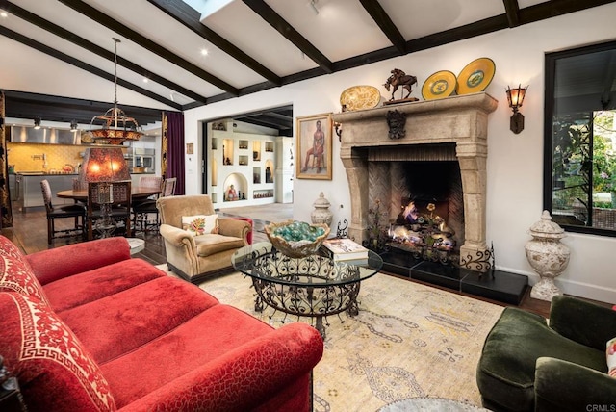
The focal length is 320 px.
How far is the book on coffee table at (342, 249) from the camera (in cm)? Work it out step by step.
Edge pixels: (323, 242), (367, 257)
Real size ~ 37.9 cm
Size in pixels = sqrt((367 - 323)**2 + (257 - 242)**2) = 46 px
Distance from the camera = focal length * real size / size in pixels = 320 * 37.9 / 46 = 263.7 cm
